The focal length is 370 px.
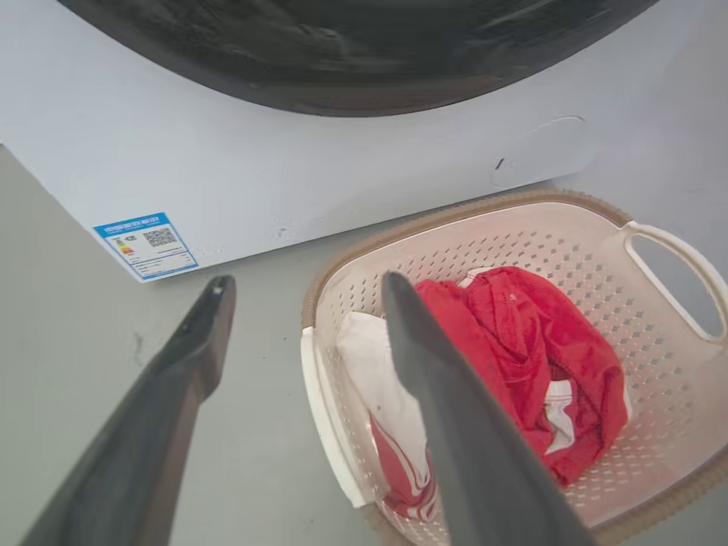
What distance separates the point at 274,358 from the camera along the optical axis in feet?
1.417

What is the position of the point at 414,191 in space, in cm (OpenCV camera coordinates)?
(6.0, -10.0, 46.2)

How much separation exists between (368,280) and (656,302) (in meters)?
0.253

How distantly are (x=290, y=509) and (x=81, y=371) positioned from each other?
11.84 inches

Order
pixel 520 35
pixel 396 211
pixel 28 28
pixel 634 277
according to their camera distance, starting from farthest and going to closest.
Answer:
pixel 396 211, pixel 634 277, pixel 520 35, pixel 28 28

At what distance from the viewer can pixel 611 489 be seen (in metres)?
0.299

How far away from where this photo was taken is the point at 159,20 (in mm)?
180

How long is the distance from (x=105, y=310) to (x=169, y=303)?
0.293ft

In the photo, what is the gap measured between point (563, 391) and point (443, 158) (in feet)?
0.861

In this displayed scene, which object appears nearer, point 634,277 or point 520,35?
point 520,35

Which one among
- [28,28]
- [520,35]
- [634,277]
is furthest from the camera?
[634,277]

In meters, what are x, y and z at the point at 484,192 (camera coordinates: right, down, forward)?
(0.162, -0.110, 0.524)

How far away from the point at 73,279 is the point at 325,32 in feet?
1.589

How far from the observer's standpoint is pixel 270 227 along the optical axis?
1.397ft

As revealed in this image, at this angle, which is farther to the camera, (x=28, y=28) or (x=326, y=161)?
(x=326, y=161)

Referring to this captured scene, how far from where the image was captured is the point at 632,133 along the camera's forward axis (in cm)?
62.2

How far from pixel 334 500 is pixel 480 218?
312mm

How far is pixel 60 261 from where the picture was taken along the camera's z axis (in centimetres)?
48.5

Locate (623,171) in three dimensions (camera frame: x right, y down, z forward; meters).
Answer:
(0.385, -0.151, 0.585)

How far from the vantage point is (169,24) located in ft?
0.601

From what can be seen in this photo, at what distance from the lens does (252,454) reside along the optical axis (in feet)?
1.265

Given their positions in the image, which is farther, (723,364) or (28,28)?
(723,364)

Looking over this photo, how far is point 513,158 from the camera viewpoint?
47.2 cm
